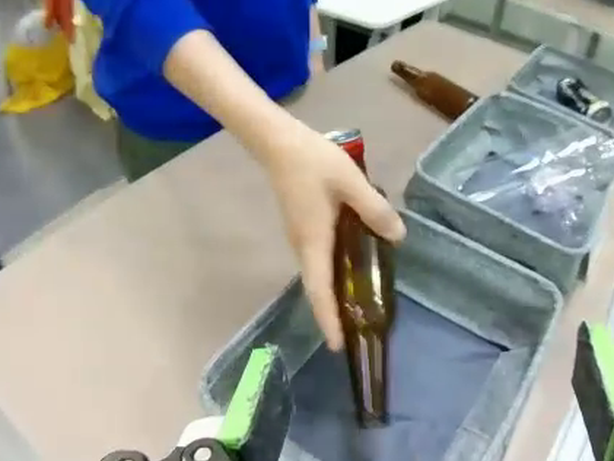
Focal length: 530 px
Say the depth of the brown bottle seen at <368, 302>. (Unit: cm) Round it. Spell it out. Answer: Thirty-eight centimetres
distance camera the dark printed can seen at <589, 99>
(Unit: cm) Round it. Spell it out. Answer: Eighty-seven centimetres
how much behind the spot at pixel <152, 207> is the spot at pixel <412, 63>
(Unit: cm) Round it. Spell it out. Answer: Thirty-five centimetres
the spot at pixel <69, 248> vs the spot at pixel <505, 10>, which is further away Answer: The spot at pixel <505, 10>
What's the depth to the spot at pixel <282, 133>, in cm? Round it. Spell it out. Answer: Forty centimetres
Is the spot at pixel <398, 45> less than 200 centimetres from the camera? Reply YES or NO. Answer: YES
What's the spatial distance between the dark printed can seen at <589, 99> and the brown bottle seen at <368, 302>, in cm? Round it. Spell it out. Answer: Seventy-five centimetres
